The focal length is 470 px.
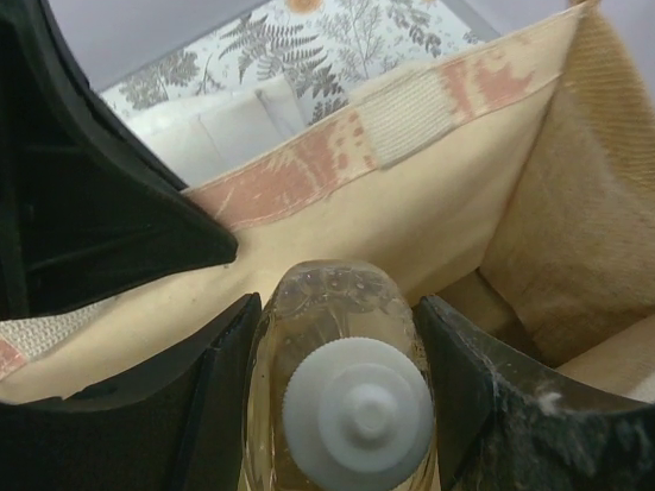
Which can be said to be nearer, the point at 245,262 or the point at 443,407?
the point at 443,407

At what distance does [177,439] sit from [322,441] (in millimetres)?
32

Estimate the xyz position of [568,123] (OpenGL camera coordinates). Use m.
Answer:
(0.102, 0.052, -0.192)

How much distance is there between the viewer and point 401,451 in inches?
3.71

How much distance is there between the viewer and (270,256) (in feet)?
0.692

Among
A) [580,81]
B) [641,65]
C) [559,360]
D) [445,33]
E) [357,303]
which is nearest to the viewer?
[357,303]

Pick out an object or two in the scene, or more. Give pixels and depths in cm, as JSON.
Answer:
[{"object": "canvas bag", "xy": [578, 192], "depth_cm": 21.2}, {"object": "amber bottle", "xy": [331, 310], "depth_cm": 13.3}]

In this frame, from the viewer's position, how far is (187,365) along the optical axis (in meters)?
0.089

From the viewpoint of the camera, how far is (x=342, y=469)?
0.094 metres

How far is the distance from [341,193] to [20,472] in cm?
16.3

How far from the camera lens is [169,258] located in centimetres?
17.9

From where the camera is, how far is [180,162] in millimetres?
449

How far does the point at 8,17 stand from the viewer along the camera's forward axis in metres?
0.097

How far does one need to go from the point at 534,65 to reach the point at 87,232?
18.0 centimetres

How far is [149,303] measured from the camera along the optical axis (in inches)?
7.79

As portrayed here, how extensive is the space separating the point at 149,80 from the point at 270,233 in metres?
0.386

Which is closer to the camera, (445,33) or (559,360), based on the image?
(559,360)

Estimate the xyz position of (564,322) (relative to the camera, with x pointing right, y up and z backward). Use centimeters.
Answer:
(15.5, -5.0, -29.7)
